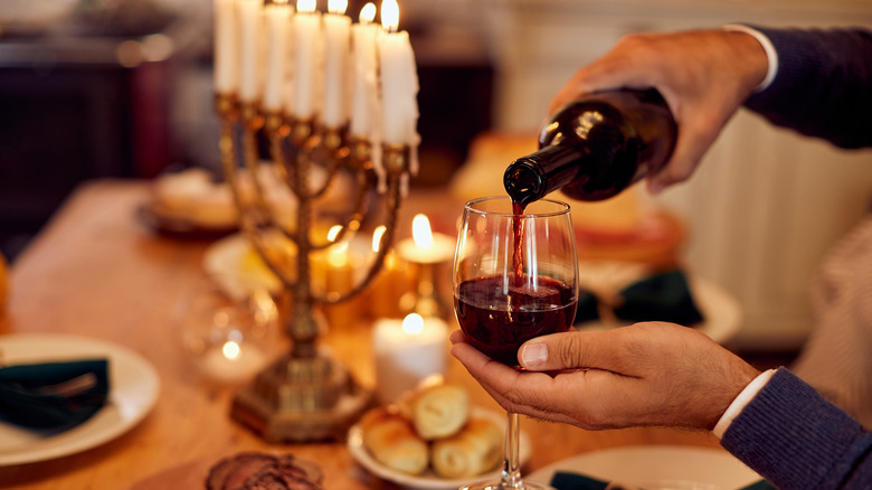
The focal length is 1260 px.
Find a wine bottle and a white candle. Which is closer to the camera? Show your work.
Wine bottle: at (595, 148), depth ~ 114.0 cm
White candle: at (407, 354), depth ~ 127.9 cm
Depths: 114.0 < 127.9
Answer: wine bottle
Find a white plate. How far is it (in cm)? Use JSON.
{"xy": [709, 308], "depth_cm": 154.2}
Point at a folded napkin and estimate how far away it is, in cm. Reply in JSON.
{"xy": [647, 301], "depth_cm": 144.6}
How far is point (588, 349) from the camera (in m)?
0.959
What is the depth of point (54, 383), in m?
1.202
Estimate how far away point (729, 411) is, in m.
0.957
